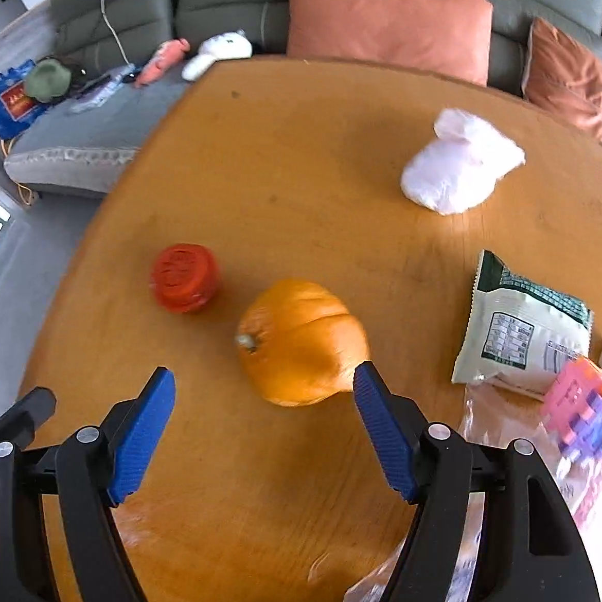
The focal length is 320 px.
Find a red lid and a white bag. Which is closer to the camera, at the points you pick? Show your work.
Red lid: pixel (186, 271), depth ≈ 17.6 cm
White bag: pixel (457, 170), depth ≈ 15.6 cm
Comparison: 15.6 < 17.6
Closer to the camera: white bag
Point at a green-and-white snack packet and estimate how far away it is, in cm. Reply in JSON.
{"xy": [526, 328], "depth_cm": 12.0}
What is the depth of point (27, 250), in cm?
124.3
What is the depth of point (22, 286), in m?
1.159
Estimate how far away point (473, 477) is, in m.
0.059
